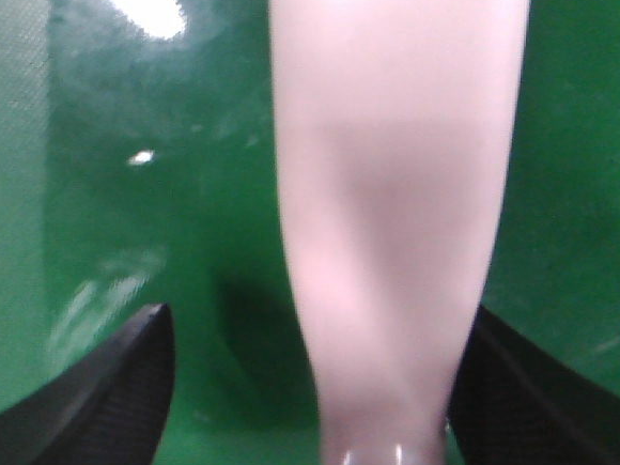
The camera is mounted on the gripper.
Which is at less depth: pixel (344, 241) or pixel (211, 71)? pixel (344, 241)
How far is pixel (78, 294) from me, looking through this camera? Somewhere near 16.6 cm.
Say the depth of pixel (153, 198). Close to 15.6 cm.
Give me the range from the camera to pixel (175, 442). 15.4 cm or so.
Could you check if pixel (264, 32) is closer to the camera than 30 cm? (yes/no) yes
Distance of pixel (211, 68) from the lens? Pixel (211, 68) sits about 14.2 cm away.
